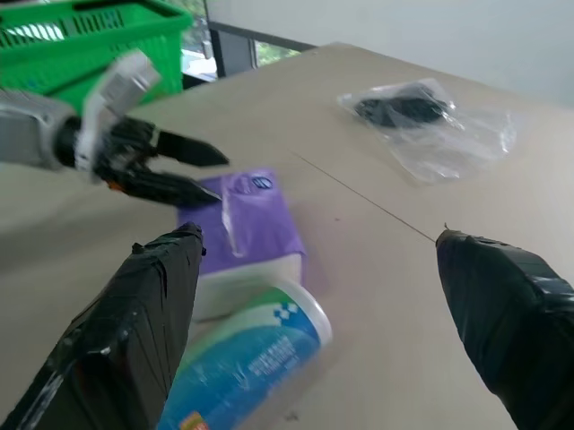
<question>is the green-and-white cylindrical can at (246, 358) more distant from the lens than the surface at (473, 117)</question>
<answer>no</answer>
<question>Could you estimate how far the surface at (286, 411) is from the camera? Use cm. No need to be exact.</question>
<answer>Maybe 23 cm.</answer>
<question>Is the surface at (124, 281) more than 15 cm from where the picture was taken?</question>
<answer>no</answer>
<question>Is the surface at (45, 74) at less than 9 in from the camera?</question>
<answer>no</answer>
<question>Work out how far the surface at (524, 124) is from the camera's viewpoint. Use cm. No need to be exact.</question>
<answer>Depth: 47 cm.</answer>
